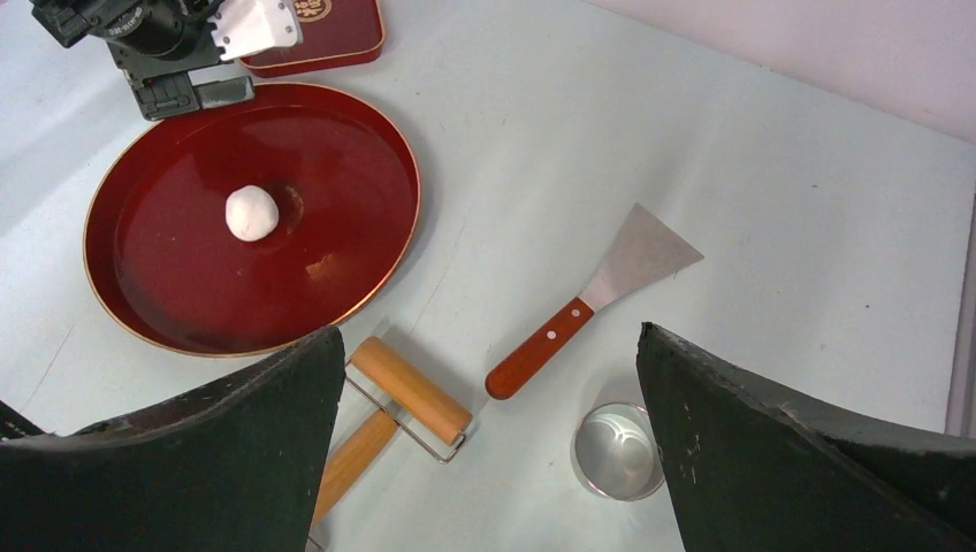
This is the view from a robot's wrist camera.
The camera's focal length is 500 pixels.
Which edge should a side-to-side scan start from, right or left, if the wooden dough roller is meant to come after the red-handled scraper? Return JSON. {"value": "right"}
Two claims: the wooden dough roller is to the left of the red-handled scraper, or the wooden dough roller is to the right of the red-handled scraper, from the camera's view. Which direction appears in the false claim: left or right? Return JSON. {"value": "right"}
Measuring in pixels up from the bottom edge of the photo, is the red-handled scraper at a greater height than the wooden dough roller? Return JSON. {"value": "yes"}
